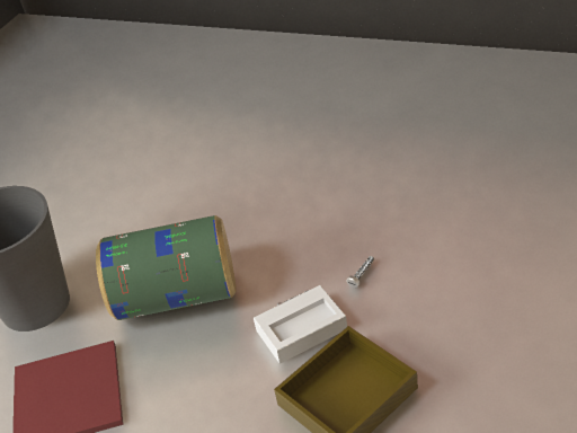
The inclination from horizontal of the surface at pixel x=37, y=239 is 83 deg.
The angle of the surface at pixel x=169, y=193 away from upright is 90 deg.
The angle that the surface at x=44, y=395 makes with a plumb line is 90 deg.
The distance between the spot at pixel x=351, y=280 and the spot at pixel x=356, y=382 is 107 millimeters.
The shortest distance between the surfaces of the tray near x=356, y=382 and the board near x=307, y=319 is 13 millimeters.
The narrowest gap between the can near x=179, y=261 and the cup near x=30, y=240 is 37 millimeters.
